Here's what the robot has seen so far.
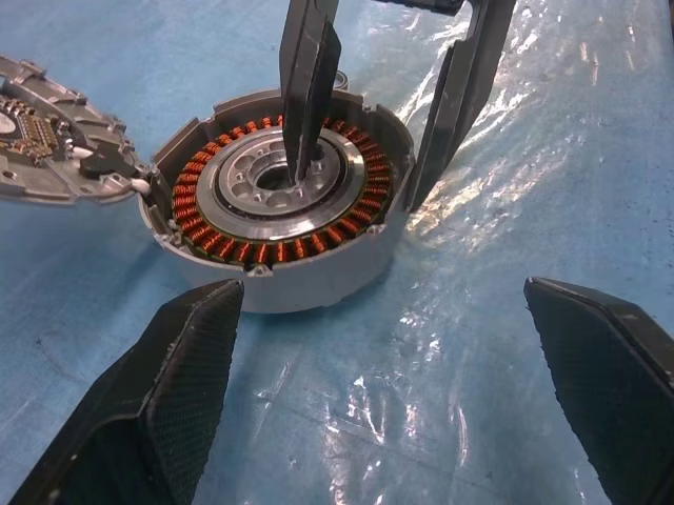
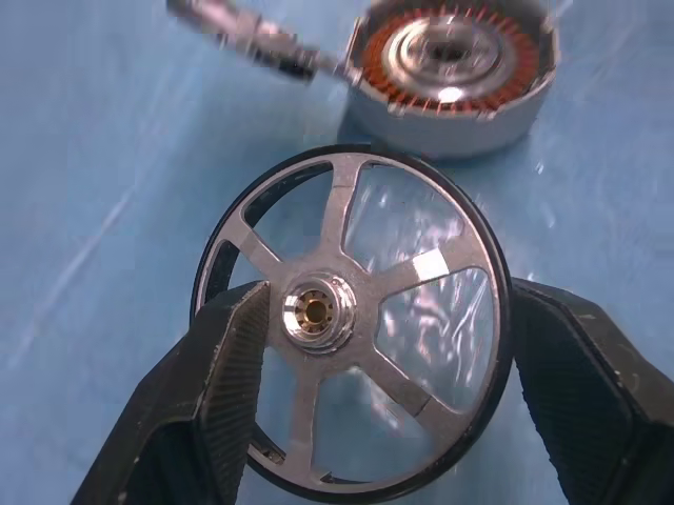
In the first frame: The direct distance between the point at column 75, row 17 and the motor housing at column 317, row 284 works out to 28.2 centimetres.
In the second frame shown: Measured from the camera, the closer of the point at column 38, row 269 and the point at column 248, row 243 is the point at column 248, row 243.
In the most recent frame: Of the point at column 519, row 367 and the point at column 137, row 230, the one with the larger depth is the point at column 137, row 230.
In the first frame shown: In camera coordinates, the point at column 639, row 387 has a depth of 6.4 centimetres.
